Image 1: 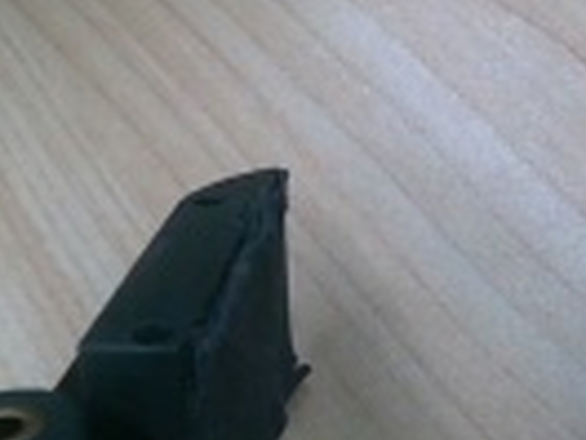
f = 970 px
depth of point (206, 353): 6.5 cm
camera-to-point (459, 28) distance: 12.9 cm
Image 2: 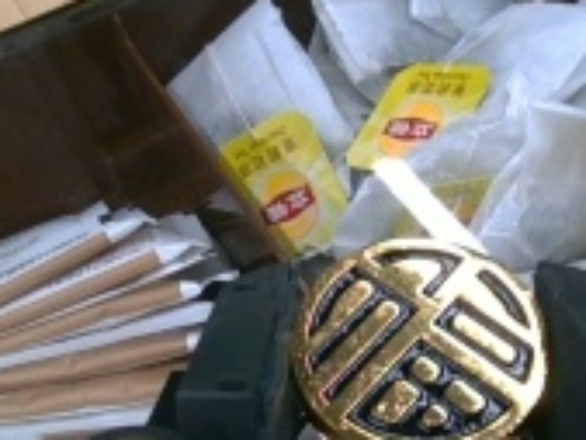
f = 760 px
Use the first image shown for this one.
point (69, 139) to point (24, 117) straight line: 0.7 cm
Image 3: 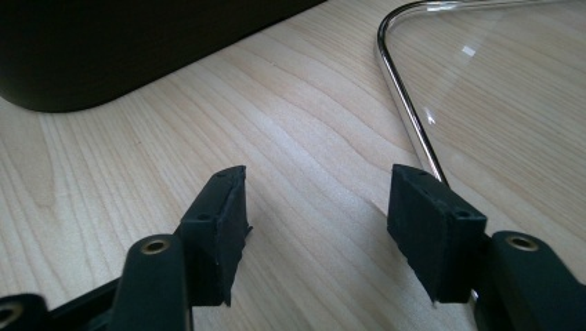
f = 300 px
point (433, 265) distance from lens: 6.9 cm
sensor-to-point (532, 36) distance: 16.2 cm
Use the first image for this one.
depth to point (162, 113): 12.8 cm
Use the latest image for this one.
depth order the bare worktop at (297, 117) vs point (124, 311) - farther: The bare worktop at (297, 117)
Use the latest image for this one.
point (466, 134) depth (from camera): 12.8 cm
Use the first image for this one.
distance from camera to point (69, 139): 12.8 cm
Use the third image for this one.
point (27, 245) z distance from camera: 10.4 cm
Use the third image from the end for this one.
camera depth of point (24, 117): 13.1 cm
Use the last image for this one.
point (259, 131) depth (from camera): 12.9 cm
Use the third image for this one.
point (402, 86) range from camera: 14.2 cm
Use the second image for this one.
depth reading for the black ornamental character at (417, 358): 8.8 cm
